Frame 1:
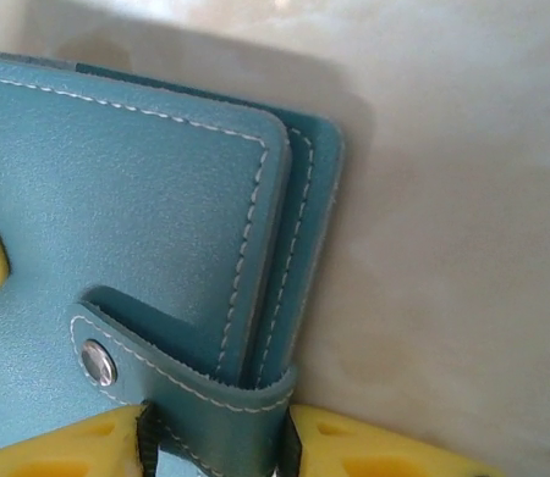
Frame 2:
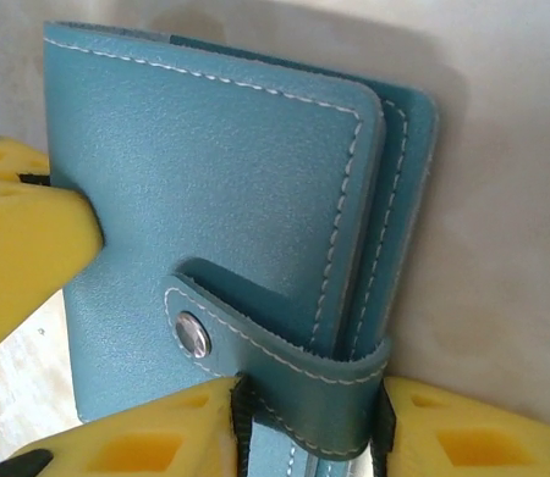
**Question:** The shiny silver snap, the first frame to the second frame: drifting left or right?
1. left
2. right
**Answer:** 2.

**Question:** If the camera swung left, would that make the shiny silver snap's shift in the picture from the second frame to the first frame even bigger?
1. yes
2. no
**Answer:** 2.

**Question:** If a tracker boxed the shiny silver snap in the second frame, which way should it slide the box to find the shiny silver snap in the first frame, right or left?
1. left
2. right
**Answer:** 1.

